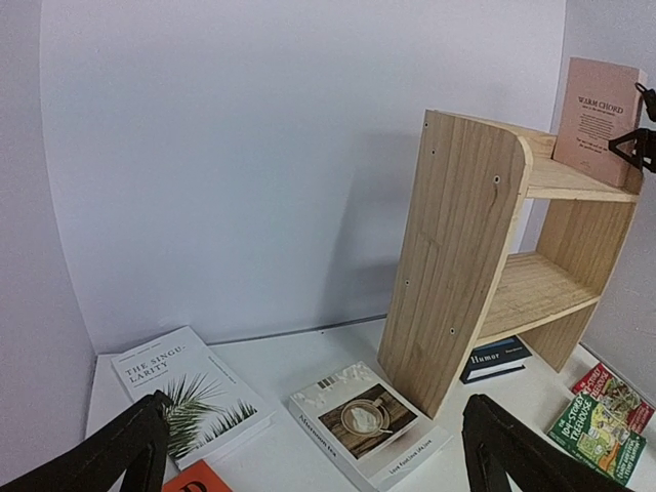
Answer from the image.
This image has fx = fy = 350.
From the hand's current position, the orange book @ 199,477 is to the left.
The vertical component of the orange book @ 199,477's offset from the gripper axis, in the wrist image, is 354 millimetres down.
